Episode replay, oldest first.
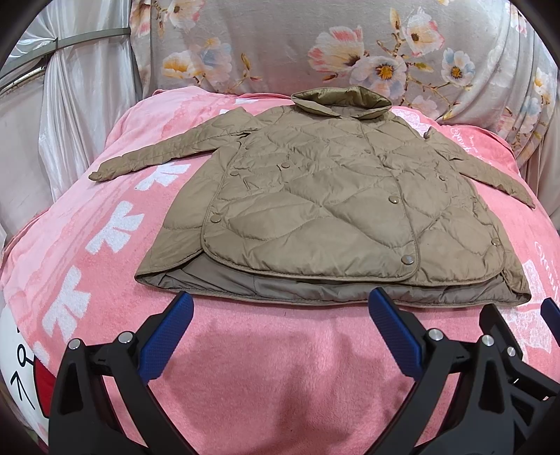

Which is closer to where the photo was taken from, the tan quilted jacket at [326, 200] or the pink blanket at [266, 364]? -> pink blanket
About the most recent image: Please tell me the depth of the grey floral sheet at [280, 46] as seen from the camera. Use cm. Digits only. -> 50
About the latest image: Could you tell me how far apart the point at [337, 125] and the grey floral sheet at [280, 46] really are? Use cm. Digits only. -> 37
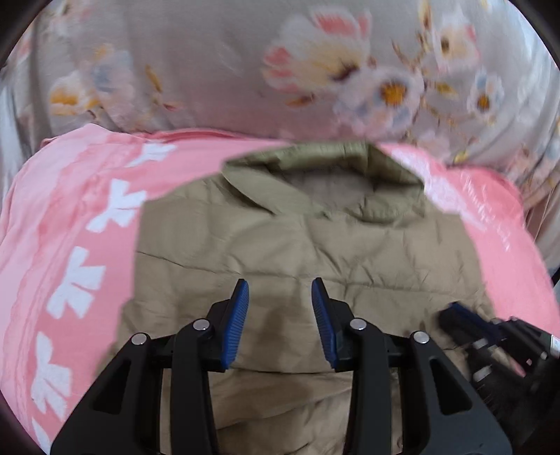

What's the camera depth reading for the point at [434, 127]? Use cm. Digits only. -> 39
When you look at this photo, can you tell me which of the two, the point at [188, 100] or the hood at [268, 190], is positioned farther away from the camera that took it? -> point at [188, 100]
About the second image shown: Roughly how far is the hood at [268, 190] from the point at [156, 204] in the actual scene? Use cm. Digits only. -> 15
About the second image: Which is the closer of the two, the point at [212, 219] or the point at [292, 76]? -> point at [212, 219]
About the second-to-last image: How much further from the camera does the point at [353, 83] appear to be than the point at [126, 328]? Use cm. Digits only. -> 42
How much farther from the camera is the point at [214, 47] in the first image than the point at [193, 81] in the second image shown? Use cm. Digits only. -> 22
